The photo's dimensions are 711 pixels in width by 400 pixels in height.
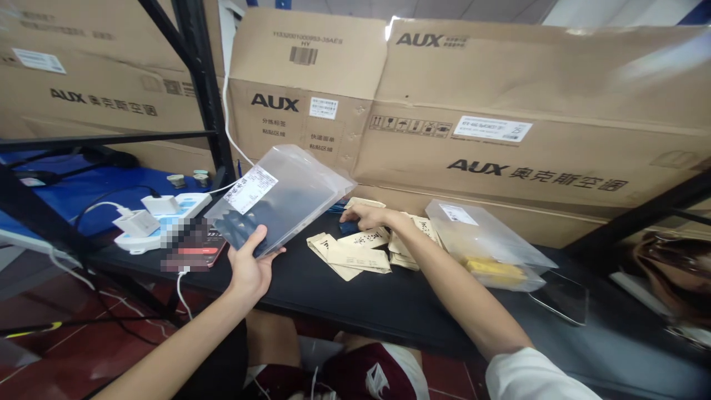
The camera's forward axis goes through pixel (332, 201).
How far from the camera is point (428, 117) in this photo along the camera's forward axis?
0.397 meters

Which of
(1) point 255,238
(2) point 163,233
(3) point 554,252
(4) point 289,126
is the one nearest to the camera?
(1) point 255,238

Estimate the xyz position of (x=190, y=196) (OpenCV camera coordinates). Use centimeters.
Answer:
(-39.5, -1.7, 48.6)

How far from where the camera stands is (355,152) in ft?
1.564

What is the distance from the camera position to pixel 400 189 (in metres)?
0.522

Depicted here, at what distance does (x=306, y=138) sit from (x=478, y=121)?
40.2cm

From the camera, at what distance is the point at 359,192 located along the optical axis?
0.553m

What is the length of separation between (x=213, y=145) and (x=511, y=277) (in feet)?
2.753

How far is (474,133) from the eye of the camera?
0.397 m

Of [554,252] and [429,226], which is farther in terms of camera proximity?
[554,252]

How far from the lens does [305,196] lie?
0.259 metres

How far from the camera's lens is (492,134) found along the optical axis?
1.285 ft

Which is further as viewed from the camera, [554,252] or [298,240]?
[554,252]

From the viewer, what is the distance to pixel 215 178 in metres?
0.591

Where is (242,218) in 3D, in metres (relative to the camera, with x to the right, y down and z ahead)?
(-0.152, 0.038, 0.296)

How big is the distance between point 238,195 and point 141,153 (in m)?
0.795

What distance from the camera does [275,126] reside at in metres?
0.469

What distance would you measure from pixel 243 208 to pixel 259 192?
0.049 m

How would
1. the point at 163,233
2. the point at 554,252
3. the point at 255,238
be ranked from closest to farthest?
1. the point at 255,238
2. the point at 163,233
3. the point at 554,252

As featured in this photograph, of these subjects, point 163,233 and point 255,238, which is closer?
point 255,238

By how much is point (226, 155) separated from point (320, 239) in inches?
18.03

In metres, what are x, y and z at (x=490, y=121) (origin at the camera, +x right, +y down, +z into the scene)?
(0.345, -0.230, 0.382)

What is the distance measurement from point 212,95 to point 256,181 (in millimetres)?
377
